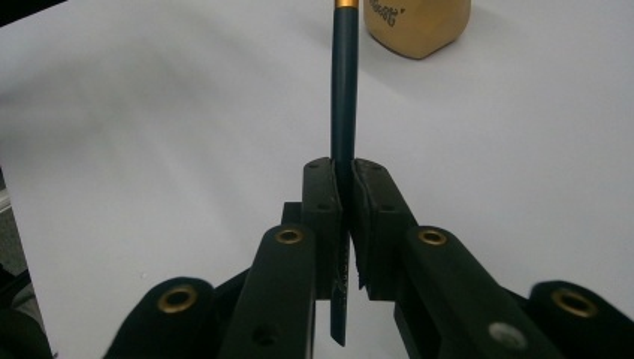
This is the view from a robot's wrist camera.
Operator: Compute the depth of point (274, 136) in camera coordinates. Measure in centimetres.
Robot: 22.9 centimetres
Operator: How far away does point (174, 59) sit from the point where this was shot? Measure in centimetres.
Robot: 29.7 centimetres
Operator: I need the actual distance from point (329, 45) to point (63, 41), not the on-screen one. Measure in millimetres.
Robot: 282 millimetres
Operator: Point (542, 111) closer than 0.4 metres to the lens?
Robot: yes
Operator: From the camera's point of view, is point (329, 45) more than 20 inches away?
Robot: no
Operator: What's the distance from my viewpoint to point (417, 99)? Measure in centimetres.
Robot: 23.3 centimetres
